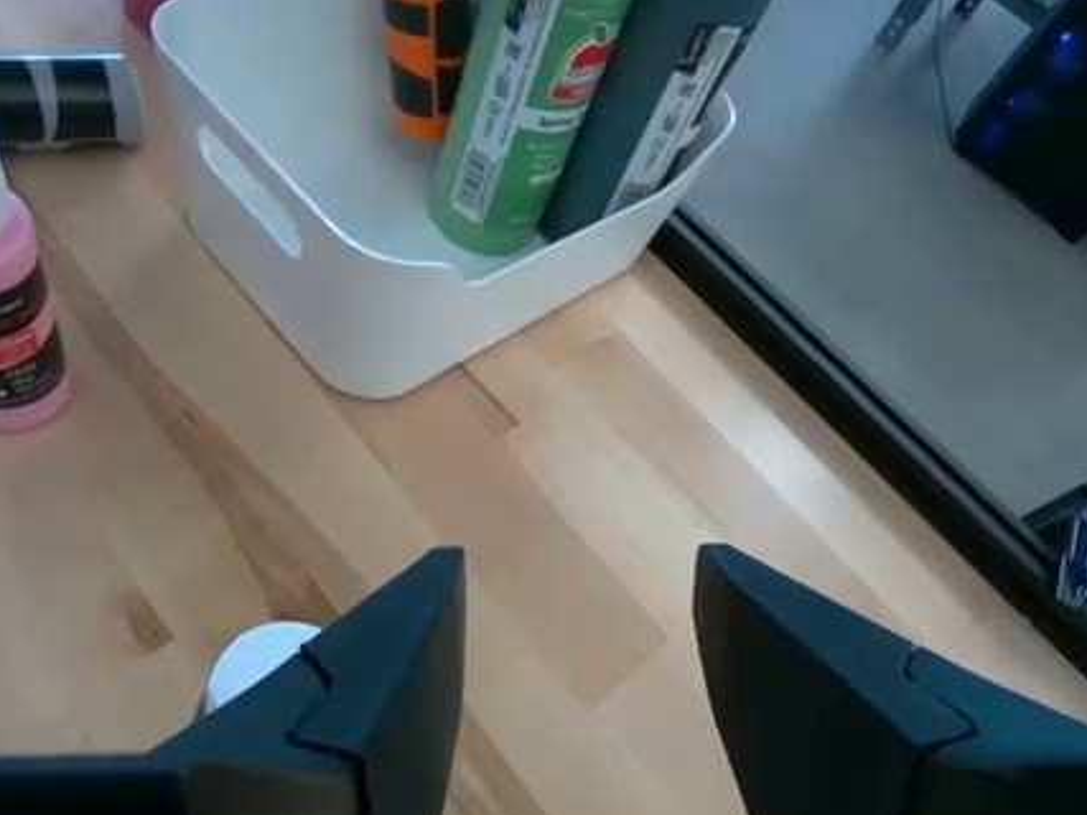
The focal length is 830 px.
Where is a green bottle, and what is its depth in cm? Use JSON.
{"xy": [543, 36], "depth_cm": 28.0}
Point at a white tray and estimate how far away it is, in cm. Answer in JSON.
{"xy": [385, 301], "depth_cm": 25.5}
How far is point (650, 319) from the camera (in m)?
0.38
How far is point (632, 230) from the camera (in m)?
0.35
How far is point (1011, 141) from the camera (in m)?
2.23
